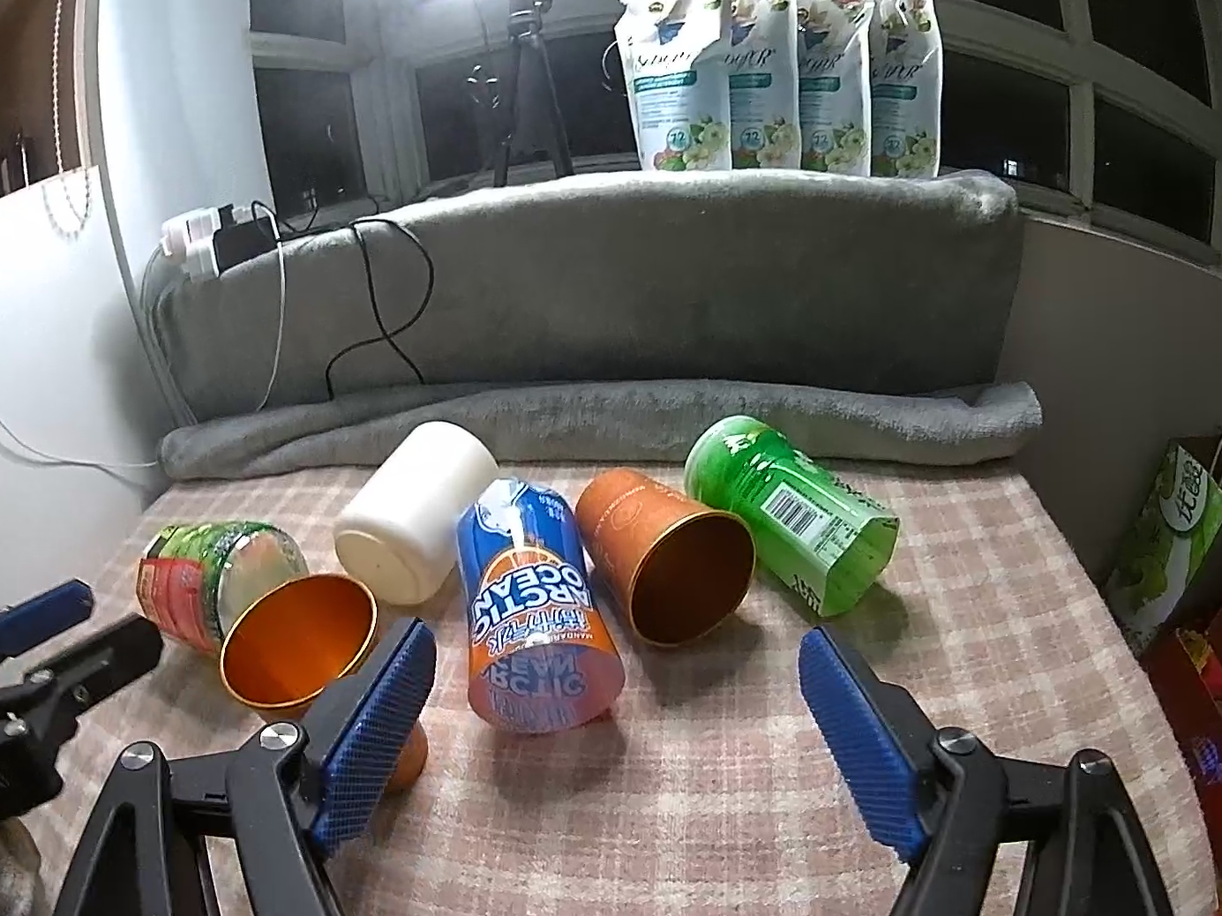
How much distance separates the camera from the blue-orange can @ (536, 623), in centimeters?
About 20.1 centimeters
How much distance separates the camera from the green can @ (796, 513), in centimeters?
About 25.2 centimeters
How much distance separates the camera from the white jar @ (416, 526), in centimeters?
About 27.3 centimeters
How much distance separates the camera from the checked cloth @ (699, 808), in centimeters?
About 18.6 centimeters
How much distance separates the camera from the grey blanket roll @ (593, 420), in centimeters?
About 38.9 centimeters
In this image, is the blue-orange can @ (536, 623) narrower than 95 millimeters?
Yes
